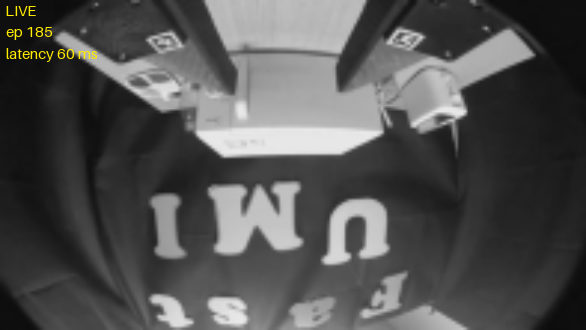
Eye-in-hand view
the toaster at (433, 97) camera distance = 463 millimetres
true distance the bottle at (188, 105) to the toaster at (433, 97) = 617 millimetres
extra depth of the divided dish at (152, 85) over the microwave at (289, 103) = 71 millimetres
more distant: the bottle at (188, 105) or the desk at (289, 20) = The bottle
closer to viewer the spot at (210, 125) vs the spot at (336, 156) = The spot at (210, 125)
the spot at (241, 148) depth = 519 millimetres
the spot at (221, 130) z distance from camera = 371 millimetres
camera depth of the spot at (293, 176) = 790 millimetres
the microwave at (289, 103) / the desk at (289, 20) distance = 203 millimetres
